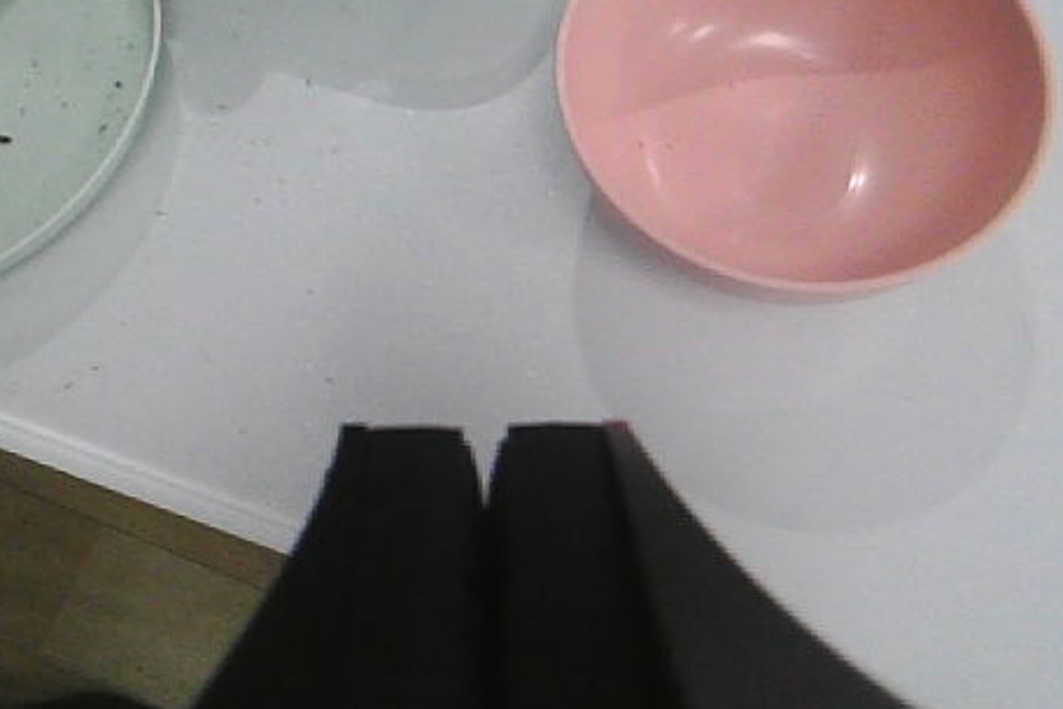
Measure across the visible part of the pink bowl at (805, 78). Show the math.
Actual size: about 13.3 cm
Edges: (560, 86), (1050, 86)
Size in pixels = 1050 - 560 = 490 px
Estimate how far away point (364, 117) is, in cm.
38.7
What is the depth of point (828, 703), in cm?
7.1
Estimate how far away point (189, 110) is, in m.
0.391
